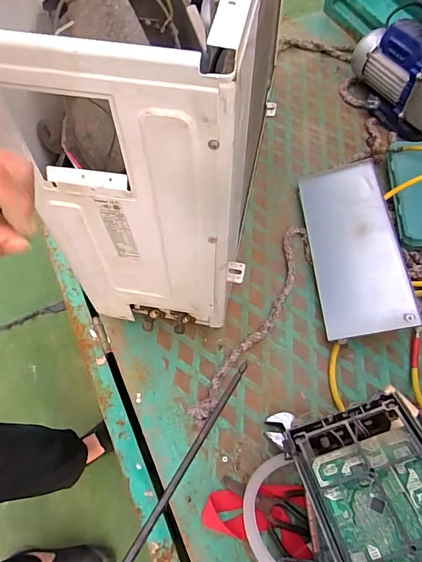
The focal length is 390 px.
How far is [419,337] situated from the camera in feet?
2.474

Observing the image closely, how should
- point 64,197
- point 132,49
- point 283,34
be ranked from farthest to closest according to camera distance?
1. point 283,34
2. point 64,197
3. point 132,49

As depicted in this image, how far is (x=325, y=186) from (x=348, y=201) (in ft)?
0.223

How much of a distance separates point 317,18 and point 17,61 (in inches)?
51.03

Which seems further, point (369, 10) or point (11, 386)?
point (11, 386)

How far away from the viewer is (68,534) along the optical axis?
1107 mm

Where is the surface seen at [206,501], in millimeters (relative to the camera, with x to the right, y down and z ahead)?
(-8, 361, 635)

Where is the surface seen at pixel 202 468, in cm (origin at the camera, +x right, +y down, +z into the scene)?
(-1.4, 31.9, 66.2)

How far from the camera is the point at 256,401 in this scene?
716mm

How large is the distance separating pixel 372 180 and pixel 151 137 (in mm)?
651

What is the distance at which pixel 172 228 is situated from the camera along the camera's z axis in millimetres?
470

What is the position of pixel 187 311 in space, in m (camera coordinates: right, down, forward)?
(-0.039, 0.052, 0.663)

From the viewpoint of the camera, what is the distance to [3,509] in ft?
3.750

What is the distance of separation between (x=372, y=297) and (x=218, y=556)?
0.515 metres

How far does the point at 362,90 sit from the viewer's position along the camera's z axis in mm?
1117

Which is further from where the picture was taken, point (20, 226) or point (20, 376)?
point (20, 376)

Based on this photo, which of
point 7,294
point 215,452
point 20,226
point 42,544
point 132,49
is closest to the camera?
point 20,226

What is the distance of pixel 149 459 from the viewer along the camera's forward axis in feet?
2.203

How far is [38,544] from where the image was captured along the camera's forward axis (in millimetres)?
1092

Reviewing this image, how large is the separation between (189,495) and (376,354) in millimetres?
424

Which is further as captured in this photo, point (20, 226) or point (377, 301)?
point (377, 301)

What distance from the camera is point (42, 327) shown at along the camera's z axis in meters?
1.376

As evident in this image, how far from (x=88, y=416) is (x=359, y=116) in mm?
1170
